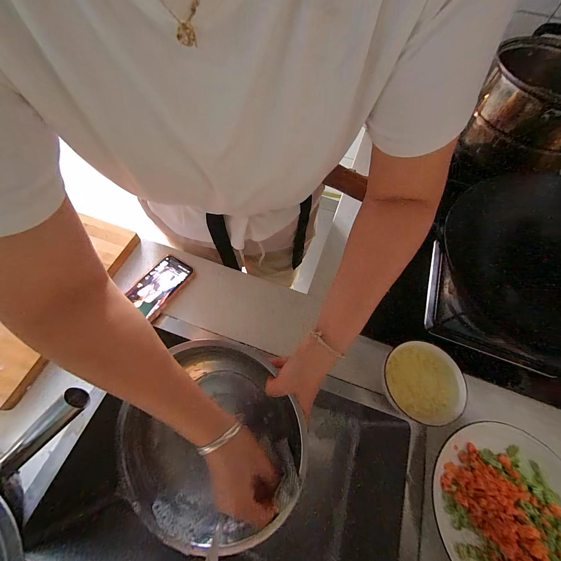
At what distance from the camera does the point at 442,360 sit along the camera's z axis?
39.5 cm

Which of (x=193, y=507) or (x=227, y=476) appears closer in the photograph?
(x=227, y=476)

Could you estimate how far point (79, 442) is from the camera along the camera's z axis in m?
0.376

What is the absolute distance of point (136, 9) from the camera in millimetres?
123

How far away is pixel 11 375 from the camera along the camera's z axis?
1.264ft

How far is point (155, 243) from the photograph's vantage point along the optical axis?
528mm

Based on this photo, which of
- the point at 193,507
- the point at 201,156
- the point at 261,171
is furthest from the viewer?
the point at 193,507

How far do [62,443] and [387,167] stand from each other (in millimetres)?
560

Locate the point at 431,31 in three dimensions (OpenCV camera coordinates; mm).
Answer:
(86, -142, 146)

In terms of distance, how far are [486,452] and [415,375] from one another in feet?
0.477

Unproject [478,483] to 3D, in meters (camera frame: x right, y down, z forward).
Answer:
(0.277, 0.283, 0.359)

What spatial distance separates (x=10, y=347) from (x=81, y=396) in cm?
21.6

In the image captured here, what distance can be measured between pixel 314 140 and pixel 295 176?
3.8cm

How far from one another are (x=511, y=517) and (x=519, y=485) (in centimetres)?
4.4

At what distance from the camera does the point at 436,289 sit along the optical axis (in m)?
0.497

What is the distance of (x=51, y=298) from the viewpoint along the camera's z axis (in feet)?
0.710

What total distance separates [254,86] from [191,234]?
315mm

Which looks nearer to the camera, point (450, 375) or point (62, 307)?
point (62, 307)

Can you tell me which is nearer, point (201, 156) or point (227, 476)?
point (201, 156)

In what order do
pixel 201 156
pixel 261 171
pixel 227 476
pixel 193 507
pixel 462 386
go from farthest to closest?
pixel 462 386
pixel 193 507
pixel 227 476
pixel 261 171
pixel 201 156

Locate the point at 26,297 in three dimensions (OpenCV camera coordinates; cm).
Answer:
(-20.6, 1.4, 20.9)

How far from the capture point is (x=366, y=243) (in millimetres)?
297

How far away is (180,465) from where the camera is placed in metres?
0.340
